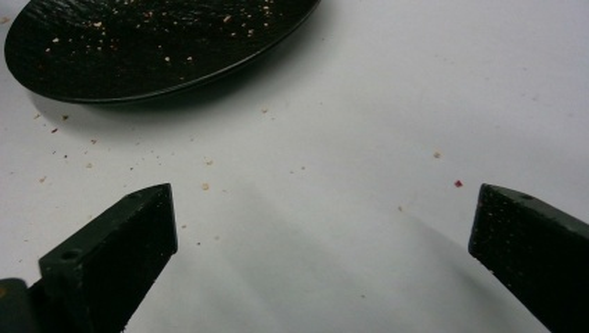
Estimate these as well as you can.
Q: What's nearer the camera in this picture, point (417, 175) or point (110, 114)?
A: Point (417, 175)
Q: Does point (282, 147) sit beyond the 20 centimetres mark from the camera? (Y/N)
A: N
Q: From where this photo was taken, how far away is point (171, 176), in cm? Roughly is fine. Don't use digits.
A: Fourteen centimetres
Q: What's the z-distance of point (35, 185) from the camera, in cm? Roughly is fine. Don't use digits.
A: Fifteen centimetres
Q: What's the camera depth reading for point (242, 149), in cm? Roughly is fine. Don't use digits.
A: Fourteen centimetres
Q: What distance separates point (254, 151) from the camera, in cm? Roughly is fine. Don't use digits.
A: Fourteen centimetres
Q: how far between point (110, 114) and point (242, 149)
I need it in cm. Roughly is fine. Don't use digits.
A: Nine centimetres
